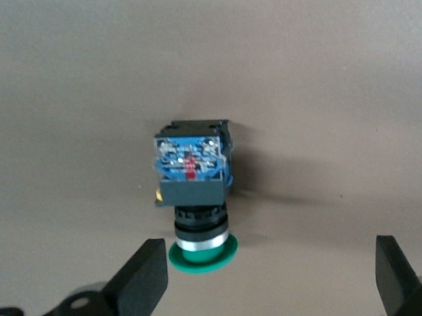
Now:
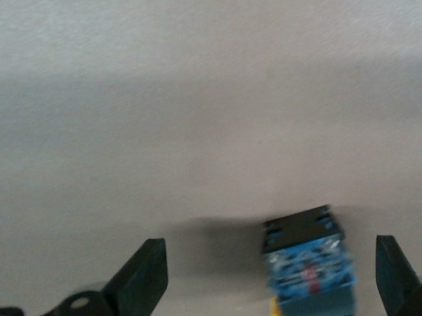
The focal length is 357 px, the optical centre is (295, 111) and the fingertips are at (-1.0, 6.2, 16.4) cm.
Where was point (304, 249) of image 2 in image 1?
[189, 143]
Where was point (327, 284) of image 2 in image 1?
[202, 175]
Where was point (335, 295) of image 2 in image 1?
[207, 186]
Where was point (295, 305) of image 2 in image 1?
[173, 185]
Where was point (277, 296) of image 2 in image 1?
[160, 175]
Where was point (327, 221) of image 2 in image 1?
[217, 127]
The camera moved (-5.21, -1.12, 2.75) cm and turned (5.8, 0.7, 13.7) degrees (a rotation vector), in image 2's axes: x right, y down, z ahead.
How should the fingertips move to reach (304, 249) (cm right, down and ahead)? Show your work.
Match in image 1: (189, 143)
Lens distortion: small
Without the rotation = (189, 143) rotated by (-5.8, -0.7, -13.7) degrees = (198, 205)
Disparity in x = 198 - 304 = -106 px
Pixels from centre = 198 - 295 = -97 px
Depth = (focal length · move right - pixels from centre · move ahead) / disparity = (357 · (-5.21) - (-97) · 2.75) / (-106) = (-1859.97 - (-266.75)) / (-106) = -1593.22 / (-106) = 15.0 cm
Right of the camera = (x - centre x) · depth / focal length = (304 - 295) · 15.0 / 357 = 0.4 cm
Down from the camera = (y - centre y) · depth / focal length = (249 - 111) · 15.0 / 357 = 5.8 cm
Offset = (right, down, depth) - fingertips = (0.4, 5.8, 15.0) - (-1.0, 6.2, 16.4) = (1.4, -0.4, -1.4) cm
If I closed now, would that point be between the fingertips? yes
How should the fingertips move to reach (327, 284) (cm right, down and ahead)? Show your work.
Match in image 1: (202, 175)
Lens distortion: small
Without the rotation = (202, 175) rotated by (-5.8, -0.7, -13.7) degrees = (218, 235)
Disparity in x = 218 - 327 = -109 px
Pixels from centre = 218 - 295 = -77 px
Depth = (focal length · move right - pixels from centre · move ahead) / disparity = (357 · (-5.21) - (-77) · 2.75) / (-109) = (-1859.97 - (-211.75)) / (-109) = -1648.22 / (-109) = 15.1 cm
Right of the camera = (x - centre x) · depth / focal length = (327 - 295) · 15.1 / 357 = 1.4 cm
Down from the camera = (y - centre y) · depth / focal length = (284 - 111) · 15.1 / 357 = 7.3 cm
Offset = (right, down, depth) - fingertips = (1.4, 7.3, 15.1) - (-1.0, 6.2, 16.4) = (2.4, 1.1, -1.3) cm
If I closed now, would that point be between the fingertips? maybe
